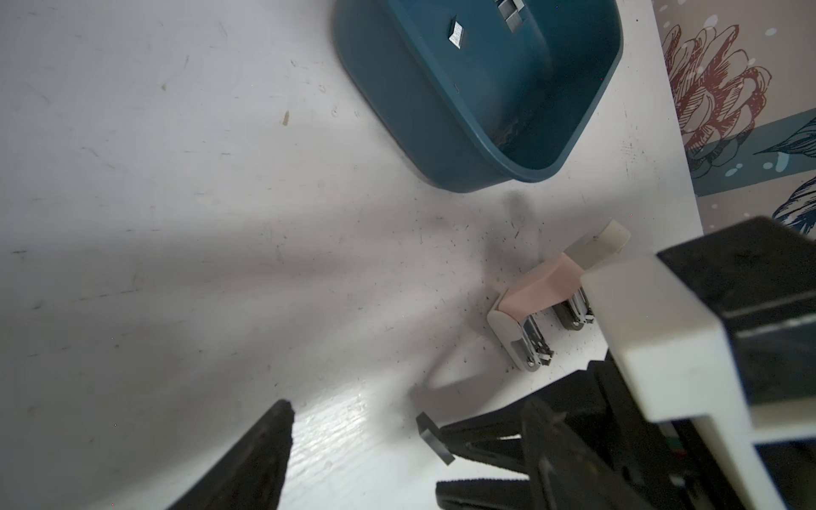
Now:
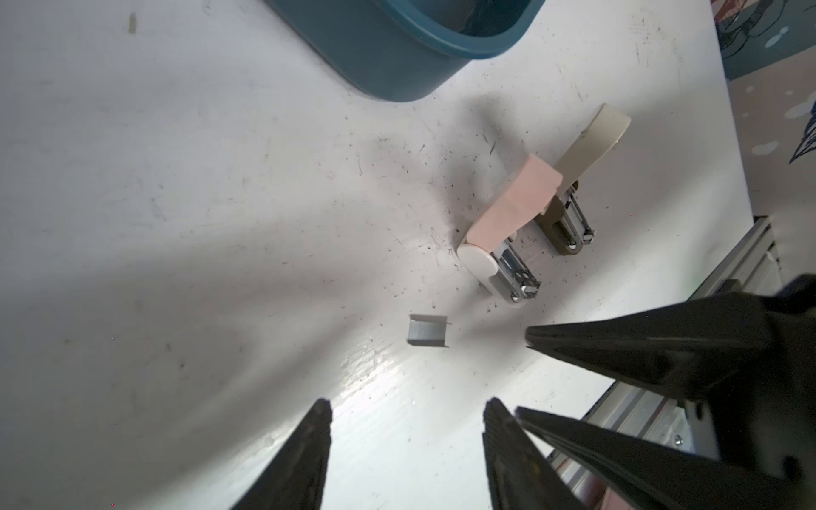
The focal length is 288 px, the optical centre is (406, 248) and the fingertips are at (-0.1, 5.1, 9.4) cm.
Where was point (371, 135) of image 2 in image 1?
[431, 214]
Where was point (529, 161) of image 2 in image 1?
[561, 258]
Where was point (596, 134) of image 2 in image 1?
[605, 241]
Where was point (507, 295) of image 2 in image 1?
[524, 359]
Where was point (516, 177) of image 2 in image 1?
[549, 268]
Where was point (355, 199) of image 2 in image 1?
[415, 263]
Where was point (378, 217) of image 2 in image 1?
[430, 279]
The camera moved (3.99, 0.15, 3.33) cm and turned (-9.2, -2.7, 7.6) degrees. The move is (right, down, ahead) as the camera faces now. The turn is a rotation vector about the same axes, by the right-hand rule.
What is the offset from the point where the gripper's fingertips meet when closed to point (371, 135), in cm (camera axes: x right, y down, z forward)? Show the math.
Match in image 1: (431, 214)
Lens distortion: small
Corrected for the turn = (431, 214) rotated by (9.2, 2.7, -7.6) degrees = (438, 162)
Shift in x = 438 - 371 = 67 px
Pixels from centre = 438 - 406 = 32 px
Depth = (focal length × move right - pixels from centre × move ahead) / shift = (288 × 3.99 - 32 × 3.33) / 67 = (1149.12 - 106.56) / 67 = 1042.56 / 67 = 15.6 cm
Right of the camera ≈ -1.9 cm
Down from the camera ≈ -5.7 cm
From the fingertips = (right, down, depth) - fingertips = (-1.9, -5.7, 15.6) - (-0.1, 5.1, 9.4) = (-1.8, -10.8, 6.2) cm
Would closing now pinch that exact spot? no
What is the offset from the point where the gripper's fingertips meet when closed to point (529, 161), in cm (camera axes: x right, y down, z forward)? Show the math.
Match in image 1: (561, 258)
Lens distortion: small
Corrected for the turn = (561, 258) rotated by (9.2, 2.7, -7.6) degrees = (578, 189)
Shift in x = 578 - 529 = 49 px
Pixels from centre = 578 - 406 = 172 px
Depth = (focal length × move right - pixels from centre × move ahead) / shift = (288 × 3.99 - 172 × 3.33) / 49 = (1149.12 - 572.76) / 49 = 576.36 / 49 = 11.8 cm
Right of the camera ≈ 5.1 cm
Down from the camera ≈ -3.3 cm
From the fingertips = (right, down, depth) - fingertips = (5.1, -3.3, 11.8) - (-0.1, 5.1, 9.4) = (5.2, -8.4, 2.4) cm
Would closing now pinch that exact spot? no
